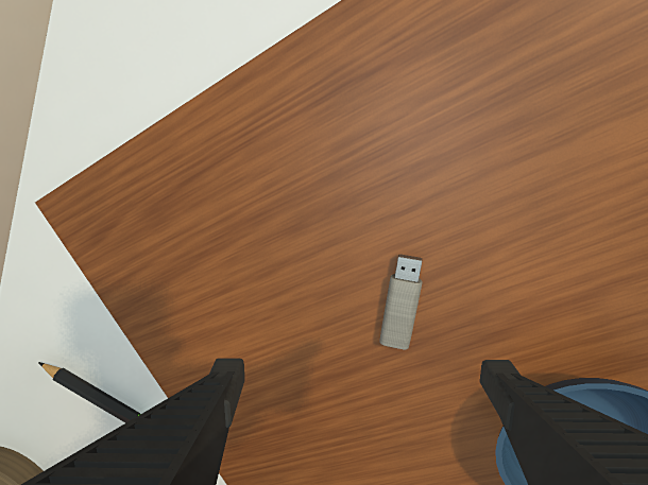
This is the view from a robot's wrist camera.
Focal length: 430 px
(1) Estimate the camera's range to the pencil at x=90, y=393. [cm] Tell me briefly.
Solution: About 30 centimetres from the camera.
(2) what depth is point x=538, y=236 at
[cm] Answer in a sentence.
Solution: I'd estimate 21 centimetres.
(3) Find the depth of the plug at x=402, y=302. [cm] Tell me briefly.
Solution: Close to 23 centimetres.
